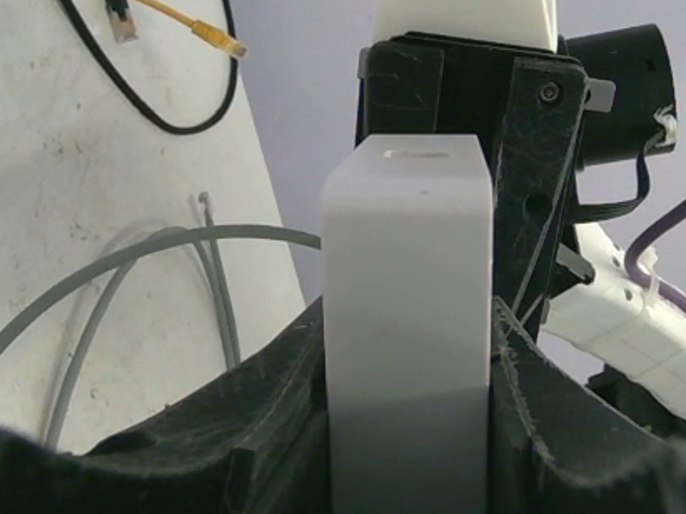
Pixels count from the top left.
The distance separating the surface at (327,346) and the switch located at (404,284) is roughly 13 millimeters.
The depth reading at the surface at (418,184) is 93 millimeters.
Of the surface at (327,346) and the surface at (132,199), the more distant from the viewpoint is the surface at (132,199).
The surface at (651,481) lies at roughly 32 millimeters from the camera.
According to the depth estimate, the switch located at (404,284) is 92 millimeters from the camera.
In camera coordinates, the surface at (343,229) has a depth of 91 millimeters.
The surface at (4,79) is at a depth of 427 millimeters.
